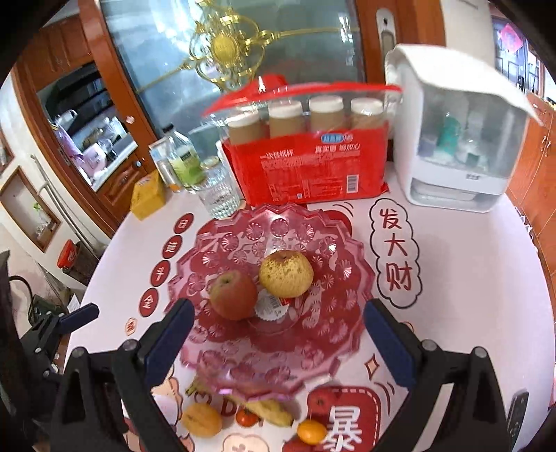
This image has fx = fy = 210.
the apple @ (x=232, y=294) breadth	7 centimeters.
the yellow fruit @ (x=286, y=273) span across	7 centimeters.
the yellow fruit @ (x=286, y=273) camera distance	26 centimeters.
